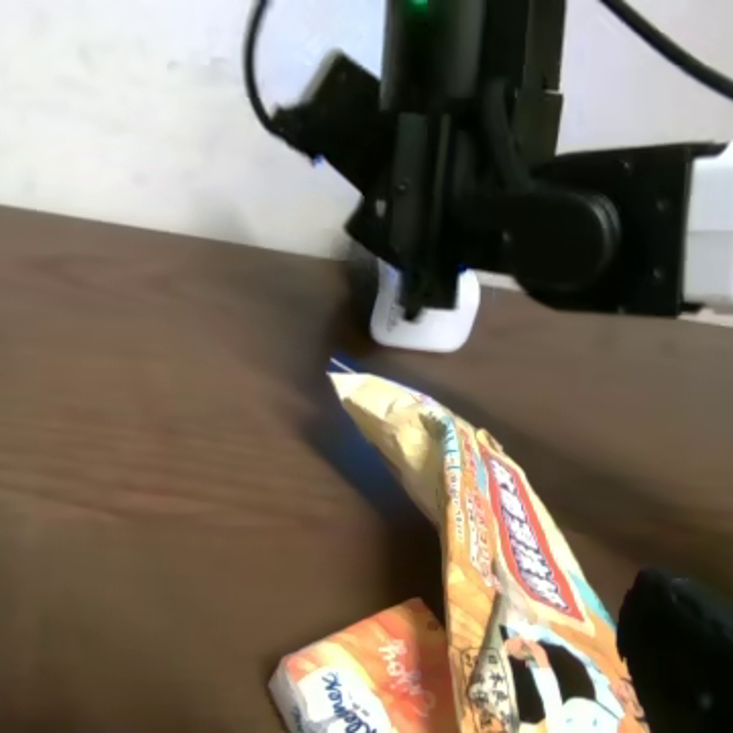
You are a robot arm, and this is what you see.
**What's the forward offset of the packet at pixel column 534, row 664 from the fingertips along the tool axis?**
8.9 cm.

**what in-plane offset gets the end effector aligned with the packet at pixel column 534, row 664 in the wrist cam view**
Right 8.2 cm, down 12.1 cm.

